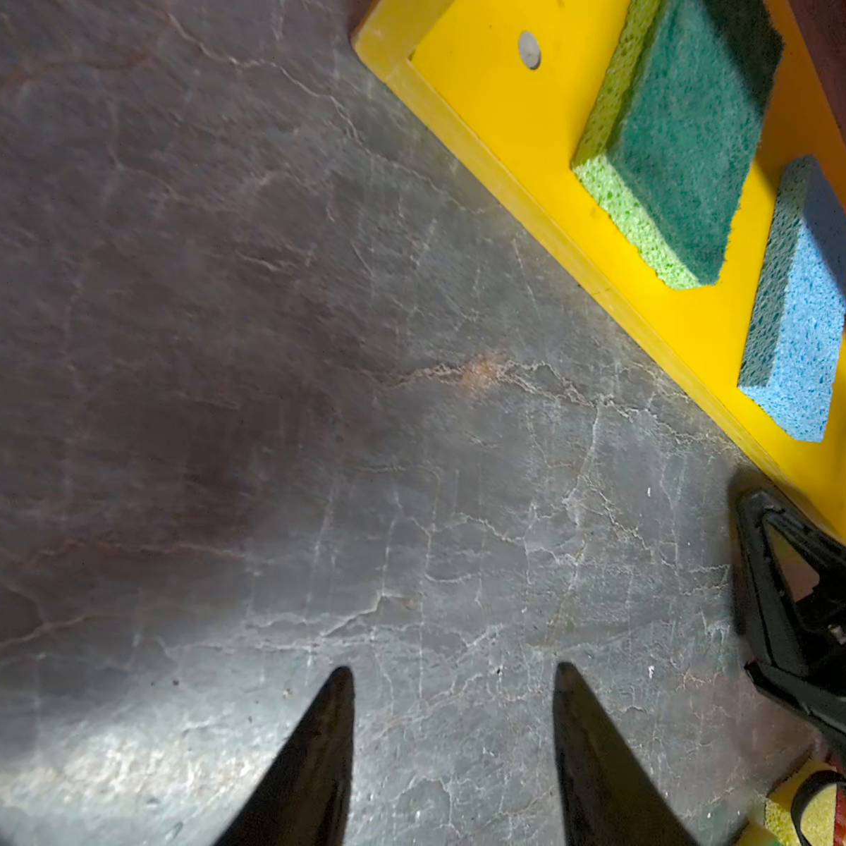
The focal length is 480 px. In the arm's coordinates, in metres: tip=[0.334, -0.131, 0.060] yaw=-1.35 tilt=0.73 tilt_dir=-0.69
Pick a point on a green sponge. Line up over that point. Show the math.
Green sponge: pixel (682, 132)
Going straight down, the gripper lands at: (345, 605)
Error right in the image ≈ 0.110 m
Error up in the image ≈ 0.140 m
Image right, in the arm's axes = (cos(yaw), sin(yaw)) = (cos(-1.35), sin(-1.35)) = (0.219, -0.976)
Image up, in the arm's axes = (-sin(yaw), cos(yaw)) = (0.976, 0.219)
Move = error right × image right + error up × image up = 0.110 × (0.219, -0.976) + 0.140 × (0.976, 0.219) = (0.161, -0.077) m
New position = tip + move = (0.334, -0.131) + (0.161, -0.077) = (0.495, -0.208) m
Distance to move = √(0.161² + (-0.077)²) = 0.178 m
Lined up before moving (within 0.02 m)? 0.178 ≥ 0.02, so no
